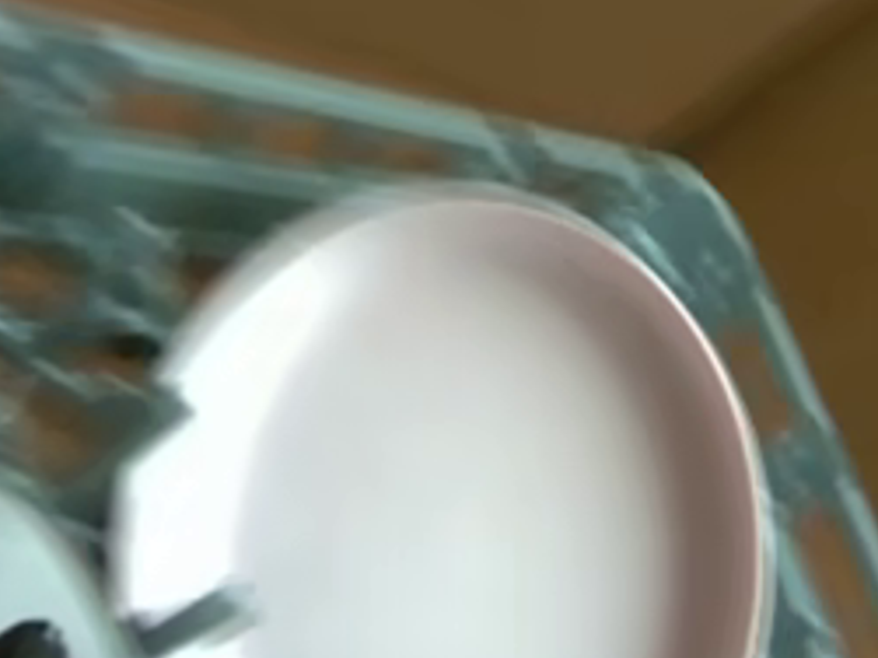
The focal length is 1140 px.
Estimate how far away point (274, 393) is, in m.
0.325
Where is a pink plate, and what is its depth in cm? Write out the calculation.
Pixel: (459, 456)
Edge pixels: (117, 547), (767, 547)
Size in pixels = 767 - 117 = 650 px
Actual size: about 17.0 cm
Distance = focal length * actual size / size in pixels = 1140 * 17.0 / 650 = 29.8 cm
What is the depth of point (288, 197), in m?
0.399
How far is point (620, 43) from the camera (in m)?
0.646
